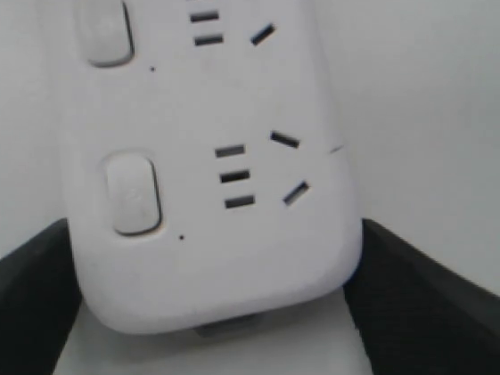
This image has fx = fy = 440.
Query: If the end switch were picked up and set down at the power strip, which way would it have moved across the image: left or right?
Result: right
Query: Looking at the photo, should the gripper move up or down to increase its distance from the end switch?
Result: down
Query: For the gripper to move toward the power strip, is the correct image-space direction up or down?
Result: up
